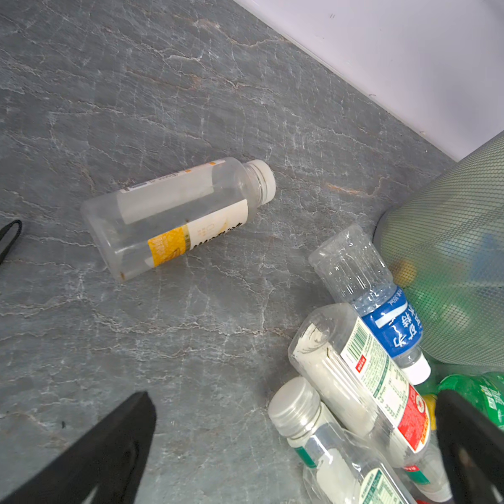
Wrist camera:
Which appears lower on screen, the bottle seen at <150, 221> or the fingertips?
The fingertips are lower in the image.
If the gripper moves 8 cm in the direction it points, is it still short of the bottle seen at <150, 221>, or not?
Yes
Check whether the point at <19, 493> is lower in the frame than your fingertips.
Yes.
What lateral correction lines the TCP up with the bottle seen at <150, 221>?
Close to 94 mm left.
